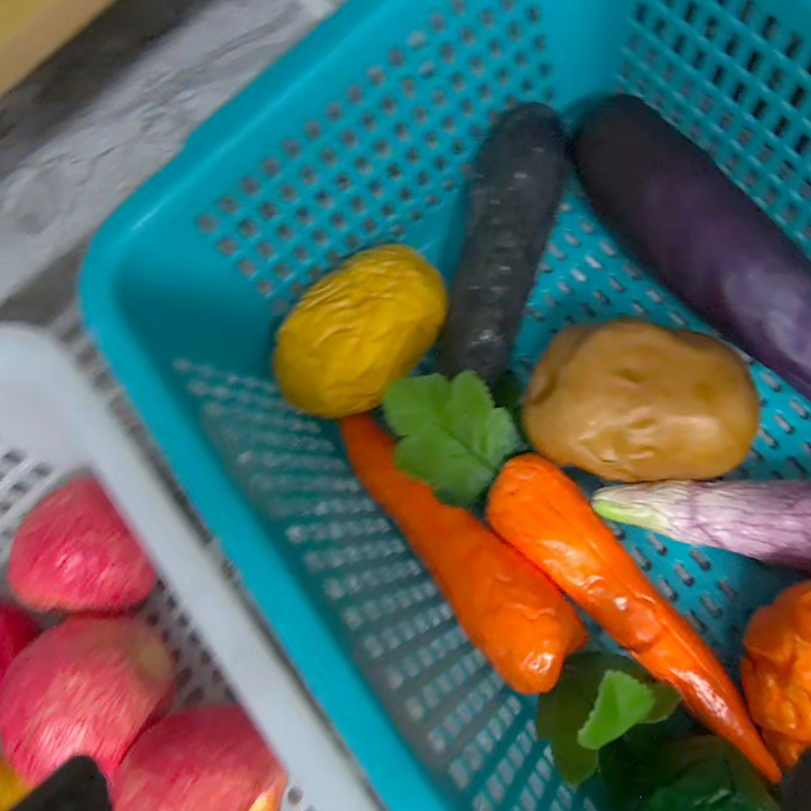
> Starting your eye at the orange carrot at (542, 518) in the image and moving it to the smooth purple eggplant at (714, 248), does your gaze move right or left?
right
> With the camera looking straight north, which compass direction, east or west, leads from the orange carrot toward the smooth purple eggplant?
east
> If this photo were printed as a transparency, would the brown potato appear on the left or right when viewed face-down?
left
